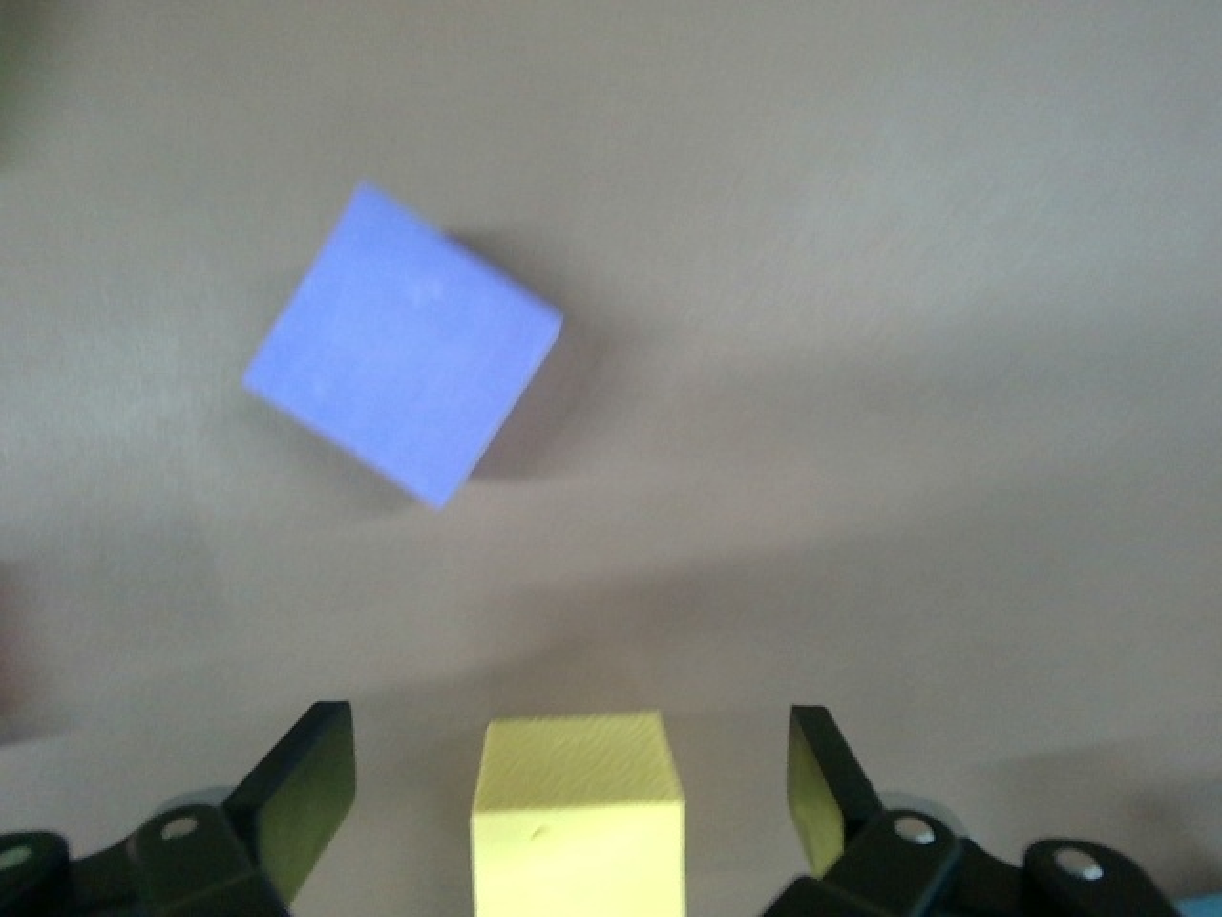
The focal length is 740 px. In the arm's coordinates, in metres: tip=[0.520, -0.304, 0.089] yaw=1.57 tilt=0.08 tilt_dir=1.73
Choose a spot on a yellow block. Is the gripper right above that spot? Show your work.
Yellow block: at (575, 812)
Spot straight below the gripper: (566, 623)
Error right in the picture ≈ 0.002 m
Error up in the picture ≈ -0.040 m
Picture right, in the arm's axes = (cos(yaw), sin(yaw)) = (cos(1.57), sin(1.57)) = (0.001, 1.000)
Picture up, in the arm's axes = (-sin(yaw), cos(yaw)) = (-1.000, 0.001)
Move = error right × picture right + error up × picture up = 0.002 × (0.001, 1.000) + (-0.040) × (-1.000, 0.001) = (0.040, 0.002) m
New position = tip + move = (0.520, -0.304) + (0.040, 0.002) = (0.560, -0.302) m
Distance to move = √(0.040² + 0.002²) = 0.040 m
Lined up (within 0.02 m)? 0.040 ≥ 0.02, so no
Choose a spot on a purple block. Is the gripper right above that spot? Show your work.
Purple block: at (403, 346)
Spot straight below the gripper: (566, 623)
Error right in the picture ≈ -0.040 m
Error up in the picture ≈ 0.092 m
Picture right, in the arm's axes = (cos(yaw), sin(yaw)) = (cos(1.57), sin(1.57)) = (0.001, 1.000)
Picture up, in the arm's axes = (-sin(yaw), cos(yaw)) = (-1.000, 0.001)
Move = error right × picture right + error up × picture up = -0.040 × (0.001, 1.000) + 0.092 × (-1.000, 0.001) = (-0.092, -0.040) m
New position = tip + move = (0.520, -0.304) + (-0.092, -0.040) = (0.428, -0.344) m
Distance to move = √((-0.092)² + (-0.040)²) = 0.100 m
Lined up (within 0.02 m)? 0.100 ≥ 0.02, so no
